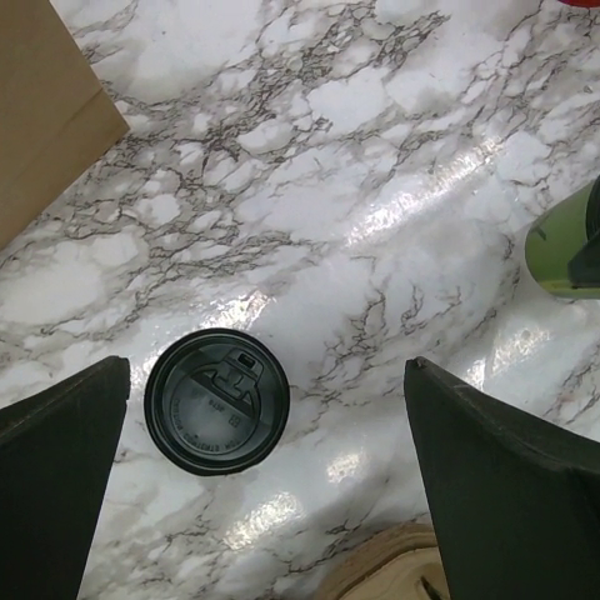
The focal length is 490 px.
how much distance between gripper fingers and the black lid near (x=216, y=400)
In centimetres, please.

18.0 centimetres

